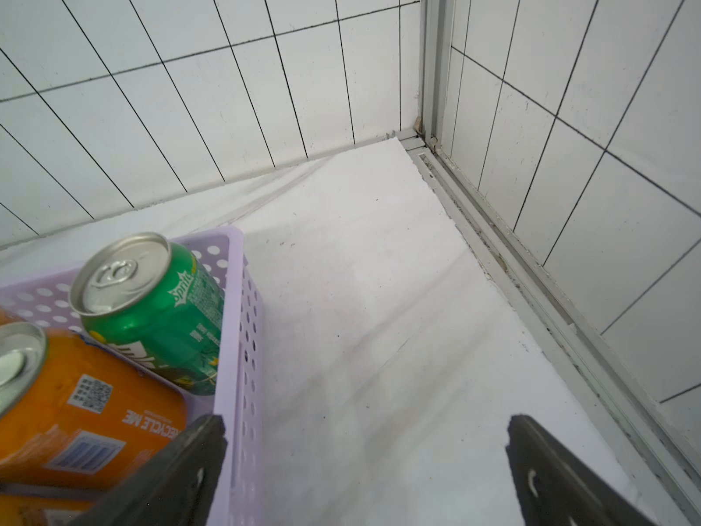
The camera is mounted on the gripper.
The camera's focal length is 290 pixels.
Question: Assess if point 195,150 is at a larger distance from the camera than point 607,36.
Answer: Yep.

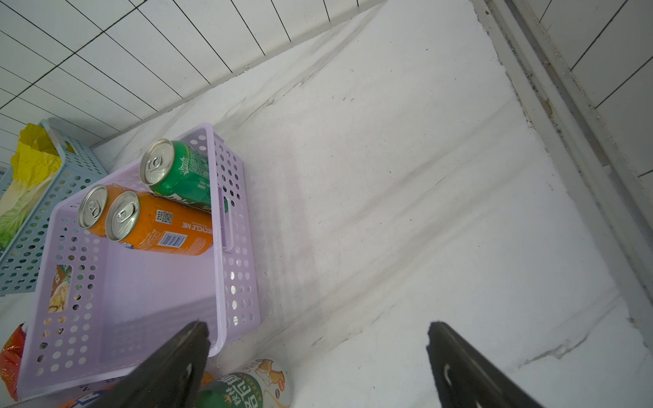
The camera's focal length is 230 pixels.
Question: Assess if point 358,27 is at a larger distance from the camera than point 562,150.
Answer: Yep.

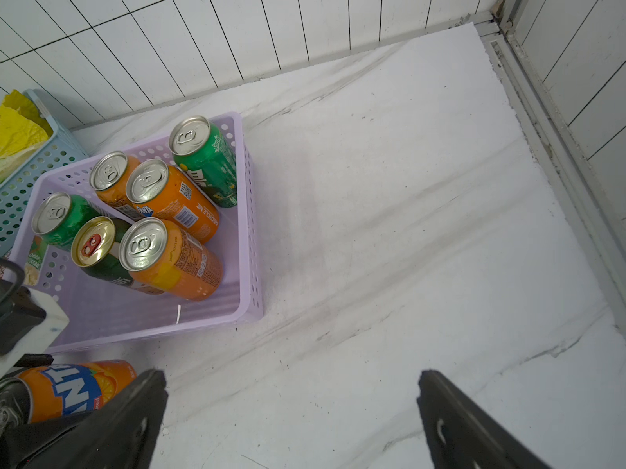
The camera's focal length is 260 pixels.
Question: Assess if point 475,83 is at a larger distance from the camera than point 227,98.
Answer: Nope.

